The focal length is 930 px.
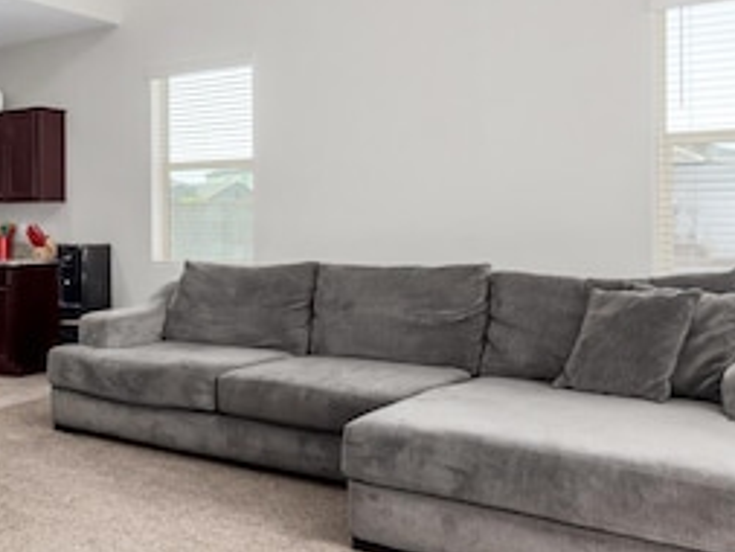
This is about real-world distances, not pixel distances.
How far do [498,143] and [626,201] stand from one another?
724 millimetres

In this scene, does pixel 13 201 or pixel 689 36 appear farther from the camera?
pixel 13 201

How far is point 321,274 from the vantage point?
5.01 m

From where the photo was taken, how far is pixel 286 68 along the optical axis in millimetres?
5964

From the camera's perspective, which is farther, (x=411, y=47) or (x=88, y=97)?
(x=88, y=97)

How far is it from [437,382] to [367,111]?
83.3 inches

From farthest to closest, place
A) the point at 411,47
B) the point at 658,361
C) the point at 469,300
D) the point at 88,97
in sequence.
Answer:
the point at 88,97
the point at 411,47
the point at 469,300
the point at 658,361

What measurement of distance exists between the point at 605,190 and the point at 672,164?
12.8 inches

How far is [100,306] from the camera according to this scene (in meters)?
6.74

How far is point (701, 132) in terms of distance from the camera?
4941mm

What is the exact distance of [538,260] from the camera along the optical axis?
5294 millimetres

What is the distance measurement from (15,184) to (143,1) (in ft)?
5.69

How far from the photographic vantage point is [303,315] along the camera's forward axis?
16.3 feet

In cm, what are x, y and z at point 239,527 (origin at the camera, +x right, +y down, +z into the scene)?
(-49, 93, 347)

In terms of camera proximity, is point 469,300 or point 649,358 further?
point 469,300

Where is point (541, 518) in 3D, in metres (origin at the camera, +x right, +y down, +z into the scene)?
(0.49, 0.72, 3.00)

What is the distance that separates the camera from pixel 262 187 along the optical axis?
20.1 feet

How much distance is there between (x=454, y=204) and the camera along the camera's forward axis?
18.0 ft

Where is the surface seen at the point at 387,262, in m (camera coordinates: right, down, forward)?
(0.09, -0.09, 5.75)

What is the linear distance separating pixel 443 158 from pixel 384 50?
75 cm

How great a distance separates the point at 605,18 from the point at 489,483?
9.64 ft

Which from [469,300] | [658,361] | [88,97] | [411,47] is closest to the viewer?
[658,361]

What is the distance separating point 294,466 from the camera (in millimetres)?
4098
